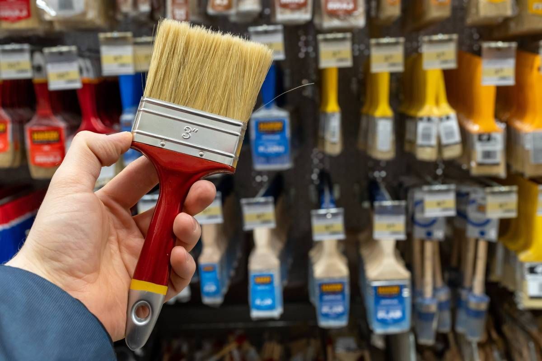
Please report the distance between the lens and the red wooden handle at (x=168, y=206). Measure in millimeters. About 531 mm from the camera.
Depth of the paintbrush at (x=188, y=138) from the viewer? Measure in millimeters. It's about 530 mm away.
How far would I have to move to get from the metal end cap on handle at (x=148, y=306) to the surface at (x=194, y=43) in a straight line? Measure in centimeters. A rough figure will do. That's roughly 20 cm.
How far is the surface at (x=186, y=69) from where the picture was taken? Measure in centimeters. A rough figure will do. 55 cm, roughly.
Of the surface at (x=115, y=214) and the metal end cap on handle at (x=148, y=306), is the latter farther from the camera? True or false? False.
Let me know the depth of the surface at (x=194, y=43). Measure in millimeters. The depth is 548 mm.
